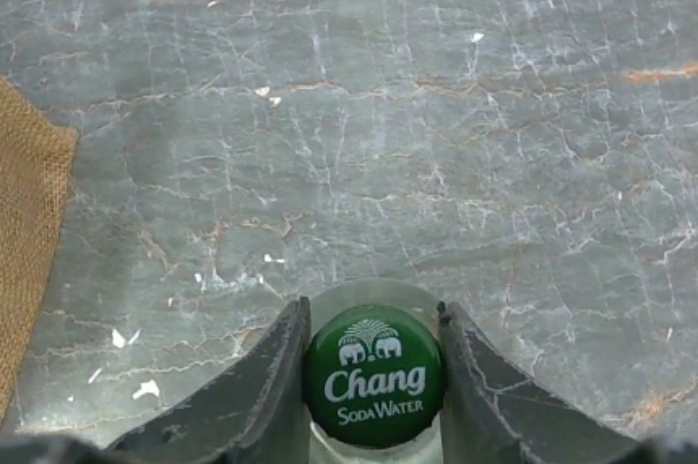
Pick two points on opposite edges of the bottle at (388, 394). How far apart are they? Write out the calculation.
True size: about 2.0 cm
Edge pixels: (305, 394), (442, 394)
Apparent size = 442 - 305 = 137 px
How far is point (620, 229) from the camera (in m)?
0.313
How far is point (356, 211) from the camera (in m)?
0.294
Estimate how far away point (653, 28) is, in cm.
33.3
